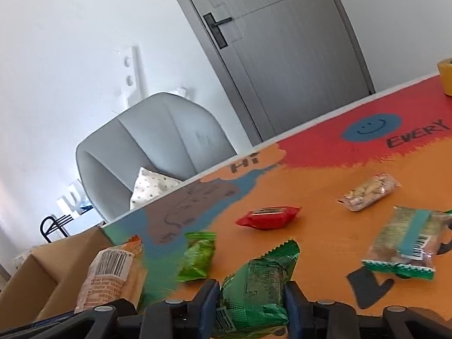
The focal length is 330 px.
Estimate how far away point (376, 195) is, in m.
0.309
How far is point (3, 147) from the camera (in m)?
1.903
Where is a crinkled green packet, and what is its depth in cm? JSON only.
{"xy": [255, 292], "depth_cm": 13.1}
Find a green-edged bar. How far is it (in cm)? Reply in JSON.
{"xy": [409, 244], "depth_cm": 22.6}
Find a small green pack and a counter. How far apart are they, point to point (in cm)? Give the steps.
Small green pack: at (198, 259), depth ≈ 33.6 cm
Counter: at (327, 235), depth ≈ 31.2 cm
Offset in the image plane ≈ 13.3 cm
Depth offset = 33.6 - 31.2 = 2.4 cm
Straight-line distance = √(offset in the image plane² + depth offset²) = √(13.3² + 2.4²) = 13.5 cm
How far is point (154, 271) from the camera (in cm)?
40.4
